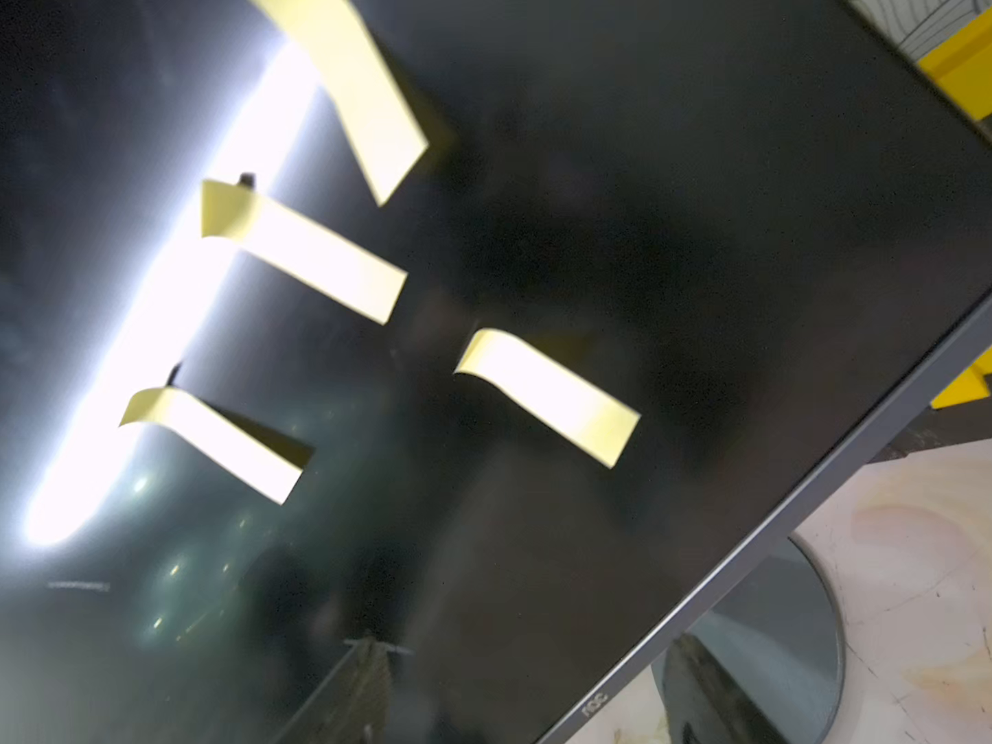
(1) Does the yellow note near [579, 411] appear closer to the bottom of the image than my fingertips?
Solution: No
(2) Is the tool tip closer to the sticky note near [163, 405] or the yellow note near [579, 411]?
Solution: The yellow note
